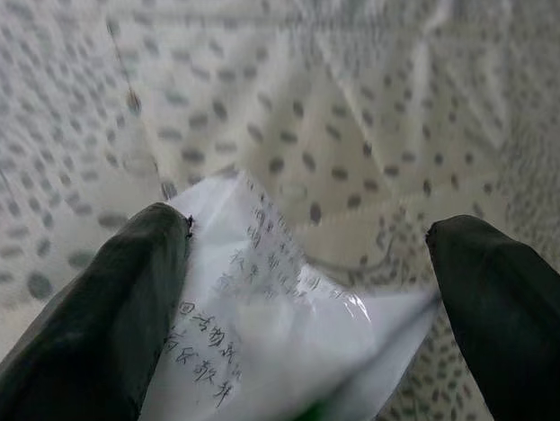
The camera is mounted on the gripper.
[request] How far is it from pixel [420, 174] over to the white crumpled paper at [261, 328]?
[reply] 0.12 meters
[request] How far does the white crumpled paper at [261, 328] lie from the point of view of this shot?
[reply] 0.10 meters
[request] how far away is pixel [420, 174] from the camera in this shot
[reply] 0.18 meters
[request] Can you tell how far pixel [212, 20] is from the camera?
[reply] 0.17 meters
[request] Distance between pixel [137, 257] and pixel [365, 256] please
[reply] 0.10 meters
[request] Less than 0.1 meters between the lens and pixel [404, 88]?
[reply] nope
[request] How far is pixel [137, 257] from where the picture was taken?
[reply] 0.07 meters
